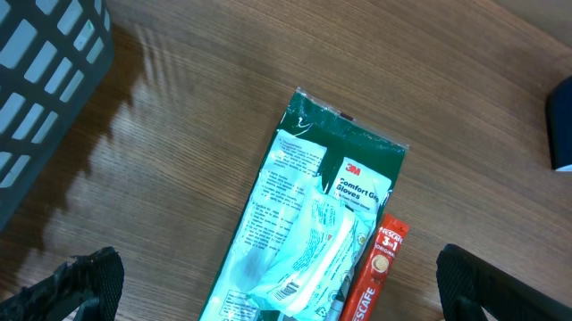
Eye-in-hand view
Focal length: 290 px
- The spot at pixel column 524, row 273 vs the spot at pixel column 213, row 290: is the first one farther from the camera? Write 1 for yes and 0 for no.
- 1
- How far off is the spot at pixel column 121, row 23 from whoever took this picture? Roughly is fine.
- 11 inches
- What's the distance from my viewpoint to the spot at pixel column 164, row 62? Roughly is fine.
- 11 inches
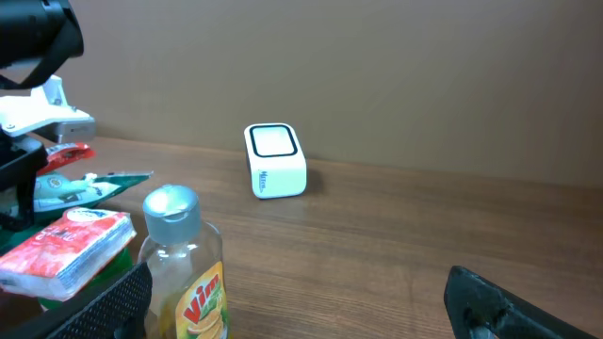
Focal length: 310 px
- The spot at pixel column 470, row 63 vs the spot at pixel column 427, row 285: is the first one farther from the camera? Write 1 for yes and 0 for no.
- 1
- How far off is the spot at pixel column 143, row 296 from whoever took this picture? Roughly is fine.
- 4 inches
- What's the distance from my viewpoint to the spot at pixel column 180, row 51? Roughly is fine.
- 23 inches
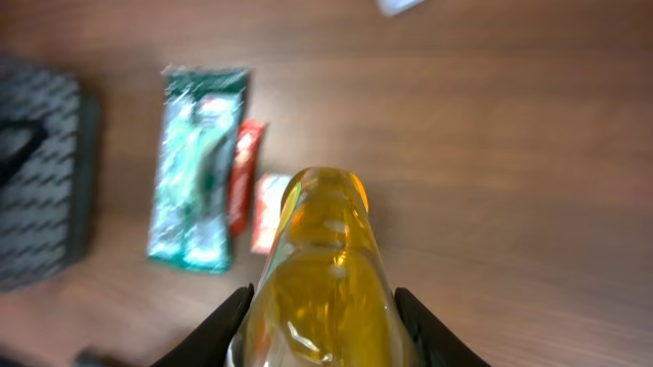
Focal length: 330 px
- The spot at pixel column 278, row 17 vs the spot at pixel column 634, row 161: is the first one farther from the camera? Write 1 for yes and 0 for no.
- 1
- How far off is the spot at pixel column 598, row 324 from whoever took this picture? Roughly is fine.
- 13 inches
- What's the distance from my viewpoint to the spot at pixel column 160, row 258? Roughly is fine.
- 20 inches
